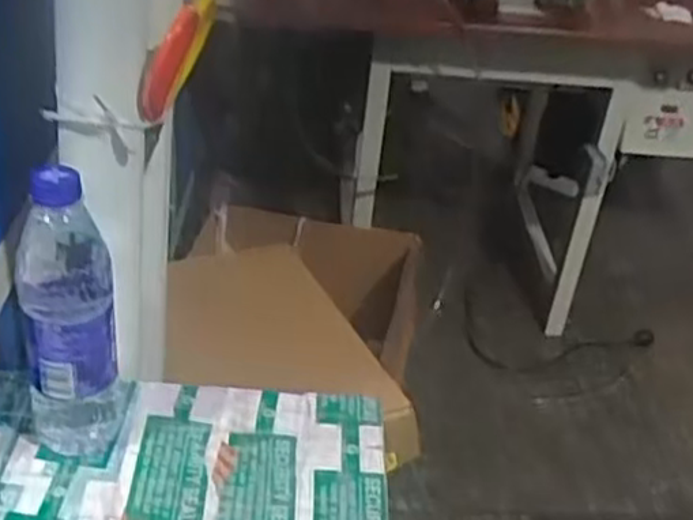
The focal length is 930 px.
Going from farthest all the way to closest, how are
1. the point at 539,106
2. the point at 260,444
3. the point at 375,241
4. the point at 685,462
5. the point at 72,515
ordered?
the point at 539,106 → the point at 685,462 → the point at 375,241 → the point at 260,444 → the point at 72,515

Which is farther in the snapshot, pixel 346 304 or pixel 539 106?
pixel 539 106

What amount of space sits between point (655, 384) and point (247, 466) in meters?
1.37

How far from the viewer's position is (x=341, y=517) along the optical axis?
26.11 inches

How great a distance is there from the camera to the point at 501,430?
1.77 m

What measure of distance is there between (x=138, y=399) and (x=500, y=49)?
1.14 meters

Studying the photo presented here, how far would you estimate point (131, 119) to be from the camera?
672 mm

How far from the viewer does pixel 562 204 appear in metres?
2.47

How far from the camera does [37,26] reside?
0.63 meters

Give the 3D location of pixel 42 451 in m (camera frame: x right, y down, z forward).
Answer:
(-0.225, 0.142, 0.684)

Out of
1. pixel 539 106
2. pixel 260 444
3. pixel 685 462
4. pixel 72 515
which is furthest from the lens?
pixel 539 106

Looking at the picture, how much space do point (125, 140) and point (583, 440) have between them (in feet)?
4.33

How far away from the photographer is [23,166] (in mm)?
698

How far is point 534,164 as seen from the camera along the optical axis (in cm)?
247.0

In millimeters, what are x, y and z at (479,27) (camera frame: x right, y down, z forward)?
(231, -402, 1627)

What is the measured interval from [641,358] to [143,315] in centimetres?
139.3

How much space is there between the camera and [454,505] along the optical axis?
1.61m

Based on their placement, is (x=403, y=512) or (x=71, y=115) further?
(x=403, y=512)

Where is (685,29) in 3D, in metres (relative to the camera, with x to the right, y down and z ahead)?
(0.598, -0.407, 1.673)

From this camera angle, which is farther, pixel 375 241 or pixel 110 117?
pixel 375 241

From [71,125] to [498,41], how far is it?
3.662 ft

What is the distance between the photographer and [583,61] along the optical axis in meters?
1.70

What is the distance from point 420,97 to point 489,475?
1.10 meters
